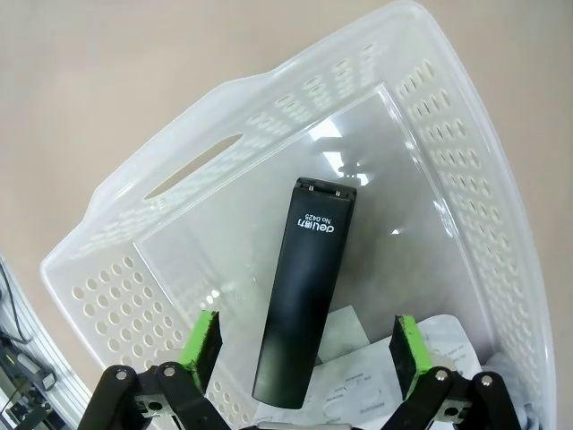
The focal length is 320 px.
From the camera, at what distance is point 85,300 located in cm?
15.6

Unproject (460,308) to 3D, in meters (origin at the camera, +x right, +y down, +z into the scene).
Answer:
(0.109, 0.055, 0.179)

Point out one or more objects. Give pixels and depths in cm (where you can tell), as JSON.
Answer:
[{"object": "basket", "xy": [448, 134]}, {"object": "black stapler", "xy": [304, 287], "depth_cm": 15.9}]

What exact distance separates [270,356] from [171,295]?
8.7cm

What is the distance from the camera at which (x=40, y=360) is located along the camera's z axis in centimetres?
50.3

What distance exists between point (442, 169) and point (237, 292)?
0.467 feet

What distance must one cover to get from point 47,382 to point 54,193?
538 millimetres

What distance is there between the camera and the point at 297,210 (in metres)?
0.15

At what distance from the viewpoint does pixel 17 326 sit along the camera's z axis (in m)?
0.49

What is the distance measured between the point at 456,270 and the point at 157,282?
0.20 meters

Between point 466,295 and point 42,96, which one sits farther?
point 42,96

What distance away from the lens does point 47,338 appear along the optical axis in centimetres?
47.5

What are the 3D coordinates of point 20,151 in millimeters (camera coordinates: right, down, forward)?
(-243, -63, 217)

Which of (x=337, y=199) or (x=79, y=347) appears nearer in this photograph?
(x=337, y=199)

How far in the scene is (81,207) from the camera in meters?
0.21

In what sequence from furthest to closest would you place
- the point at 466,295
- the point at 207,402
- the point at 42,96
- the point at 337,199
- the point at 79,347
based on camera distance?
the point at 79,347 → the point at 42,96 → the point at 466,295 → the point at 337,199 → the point at 207,402

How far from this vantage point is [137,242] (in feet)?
0.67

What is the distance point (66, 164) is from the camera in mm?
208
